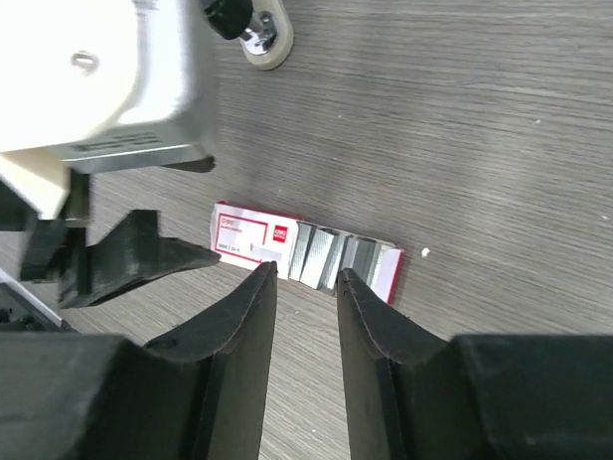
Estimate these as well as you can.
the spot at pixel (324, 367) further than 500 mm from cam nope
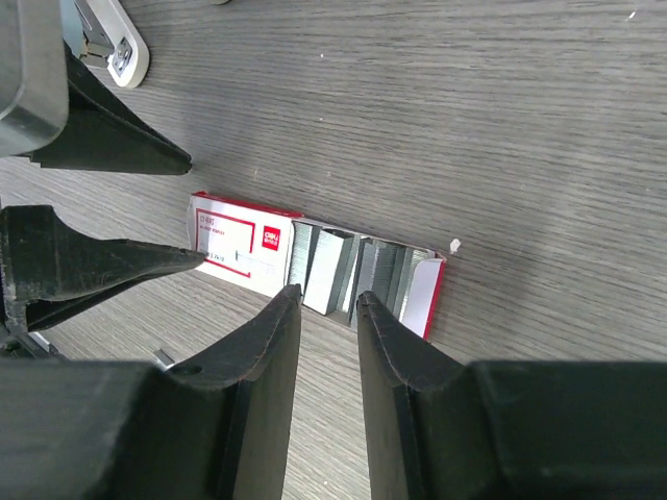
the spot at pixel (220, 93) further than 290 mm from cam nope
